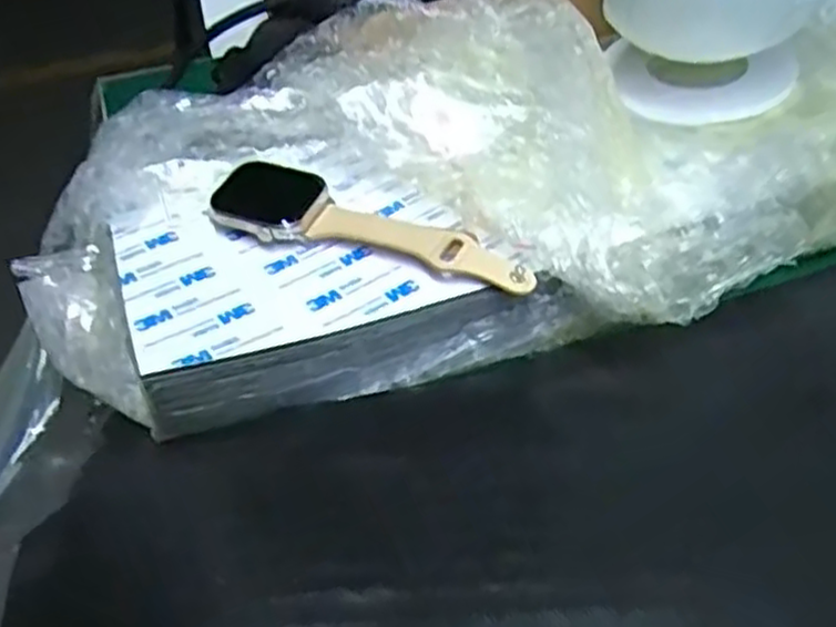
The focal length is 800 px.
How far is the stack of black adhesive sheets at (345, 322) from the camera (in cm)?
31.3
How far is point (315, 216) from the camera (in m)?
0.294
